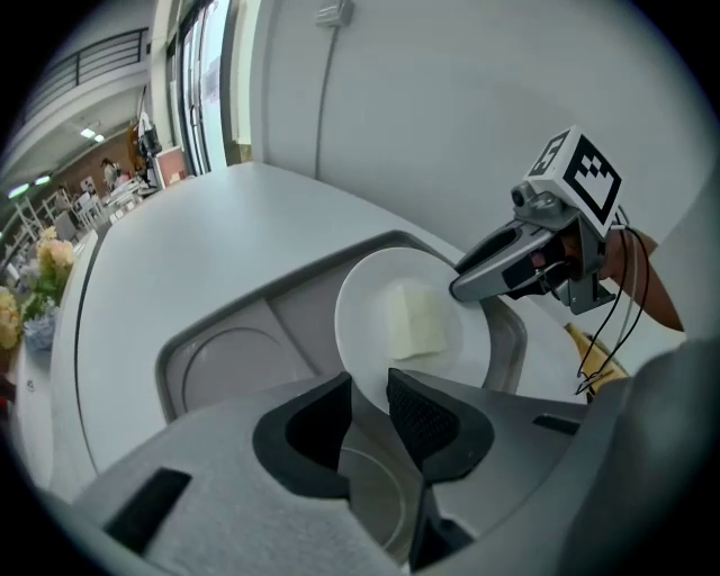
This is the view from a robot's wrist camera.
Q1. Determine whether the white plate is positioned at a distance of less than 0.07 m from the camera.
A1. no

Q2. Tell me the distance between the surface at <408, 291> and the surface at <457, 279>. Report lengths in m. Digits only.
A2. 0.054

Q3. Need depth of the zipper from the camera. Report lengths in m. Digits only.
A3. no zipper in view

